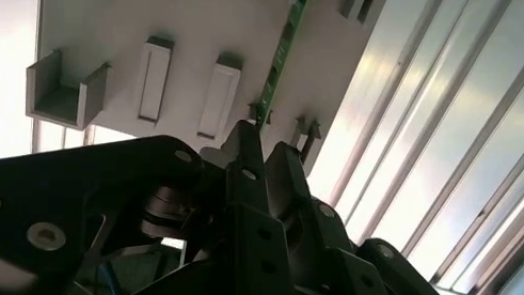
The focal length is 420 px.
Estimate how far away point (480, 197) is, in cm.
33.0
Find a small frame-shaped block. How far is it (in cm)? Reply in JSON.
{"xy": [59, 104], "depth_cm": 28.2}
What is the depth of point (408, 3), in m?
0.262
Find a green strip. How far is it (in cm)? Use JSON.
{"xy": [296, 13], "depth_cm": 25.0}
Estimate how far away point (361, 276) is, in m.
0.094
